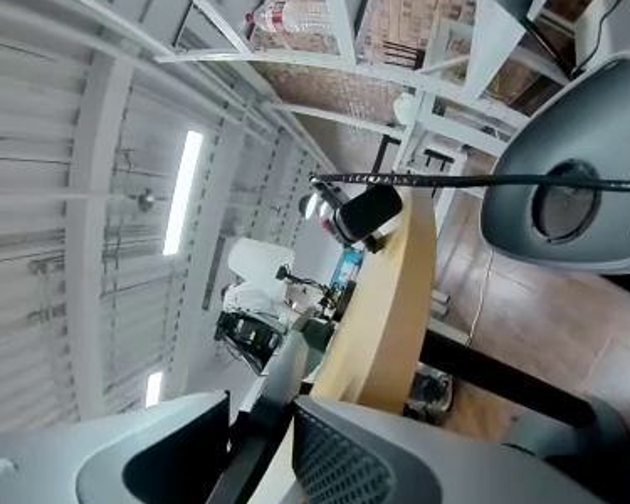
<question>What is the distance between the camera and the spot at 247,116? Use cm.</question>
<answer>The z-distance from the camera to the spot at 247,116 is 306.9 centimeters.</answer>
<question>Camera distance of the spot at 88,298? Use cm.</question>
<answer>The range from the camera to the spot at 88,298 is 168.0 centimeters.</answer>
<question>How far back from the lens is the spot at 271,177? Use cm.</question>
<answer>Relative to the camera, the spot at 271,177 sits at a depth of 484.1 centimeters.</answer>
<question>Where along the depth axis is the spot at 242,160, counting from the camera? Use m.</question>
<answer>In camera coordinates, the spot at 242,160 has a depth of 3.844 meters.</answer>
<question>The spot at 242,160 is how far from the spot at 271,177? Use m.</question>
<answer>The spot at 242,160 lies at a distance from the spot at 271,177 of about 1.038 meters.</answer>
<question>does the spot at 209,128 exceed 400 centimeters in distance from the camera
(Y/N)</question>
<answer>N</answer>
